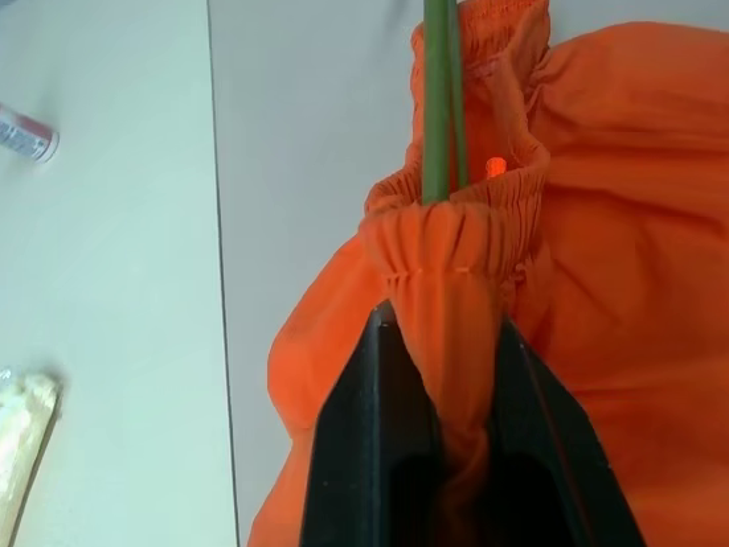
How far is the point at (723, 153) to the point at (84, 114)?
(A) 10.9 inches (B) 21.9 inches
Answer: B
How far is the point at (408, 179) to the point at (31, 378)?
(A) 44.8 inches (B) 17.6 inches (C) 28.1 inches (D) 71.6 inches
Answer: B
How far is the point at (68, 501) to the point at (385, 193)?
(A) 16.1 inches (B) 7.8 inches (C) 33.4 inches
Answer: A
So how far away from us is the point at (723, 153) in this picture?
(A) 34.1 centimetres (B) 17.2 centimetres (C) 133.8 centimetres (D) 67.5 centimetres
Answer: B
